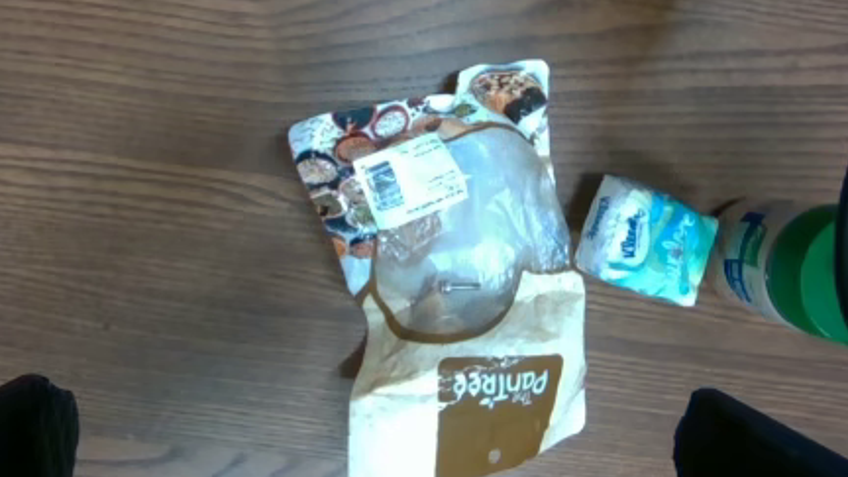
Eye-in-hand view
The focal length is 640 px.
<question>Is the gripper lined up with the small barcode to within 4 cm? Reply YES or NO.</question>
<answer>NO</answer>
<question>If the end effector travels 30 cm straight along where it's pointed, does it stop short of the bottle? Reply YES or NO.</question>
<answer>NO</answer>
<question>Looking at the image, how far left or right of the fingertips is the bottle?</question>
<answer>19.6 cm to the right</answer>
